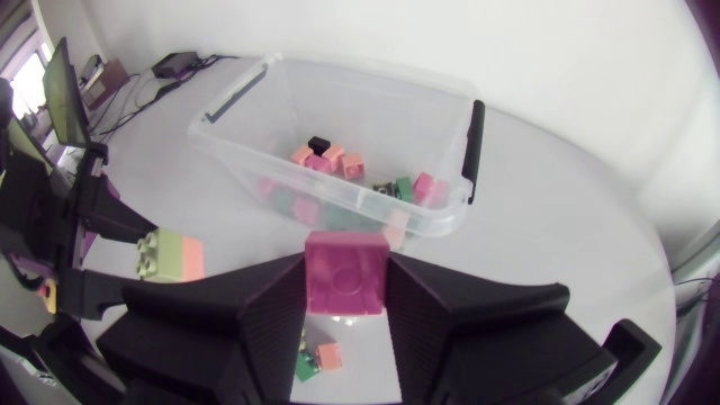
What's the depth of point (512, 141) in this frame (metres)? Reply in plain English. The camera is 0.430 meters from point (512, 141).
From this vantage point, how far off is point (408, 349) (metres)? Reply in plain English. Its depth is about 0.064 meters.
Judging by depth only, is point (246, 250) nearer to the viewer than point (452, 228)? no
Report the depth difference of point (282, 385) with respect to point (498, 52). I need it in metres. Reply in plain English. That's about -0.333 meters.
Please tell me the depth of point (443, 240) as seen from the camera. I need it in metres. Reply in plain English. About 0.330 meters from the camera.
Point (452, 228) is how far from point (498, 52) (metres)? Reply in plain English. They're about 0.442 meters apart.
